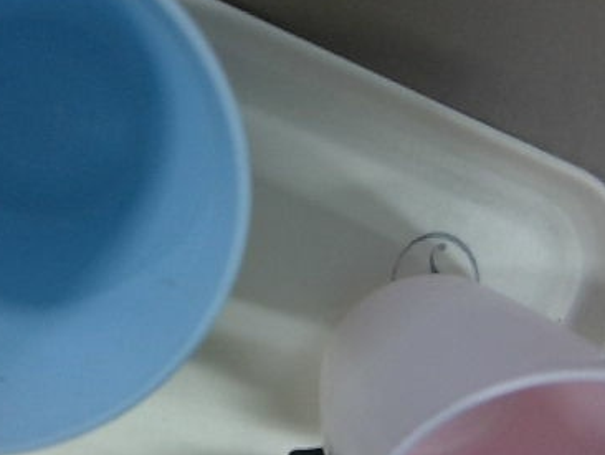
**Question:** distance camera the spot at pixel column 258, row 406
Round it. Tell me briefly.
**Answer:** Roughly 21 cm from the viewpoint.

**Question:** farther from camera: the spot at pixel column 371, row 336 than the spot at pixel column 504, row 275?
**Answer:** No

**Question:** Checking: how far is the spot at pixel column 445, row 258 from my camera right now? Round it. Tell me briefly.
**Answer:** About 21 cm from the camera.

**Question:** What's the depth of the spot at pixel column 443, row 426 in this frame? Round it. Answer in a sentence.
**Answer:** It's 21 cm away.

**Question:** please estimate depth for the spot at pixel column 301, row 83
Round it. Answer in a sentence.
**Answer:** I'd estimate 19 cm.

